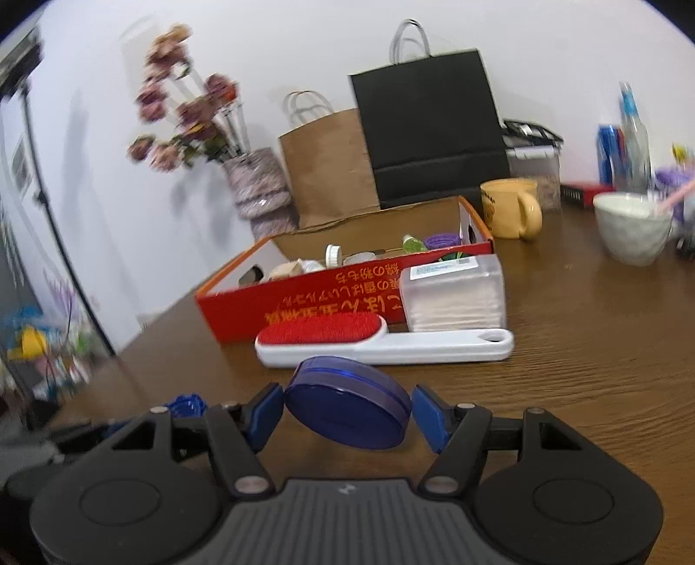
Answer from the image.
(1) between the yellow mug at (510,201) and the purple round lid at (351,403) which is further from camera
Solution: yellow mug
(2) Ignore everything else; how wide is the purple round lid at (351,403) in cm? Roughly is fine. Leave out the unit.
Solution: 5
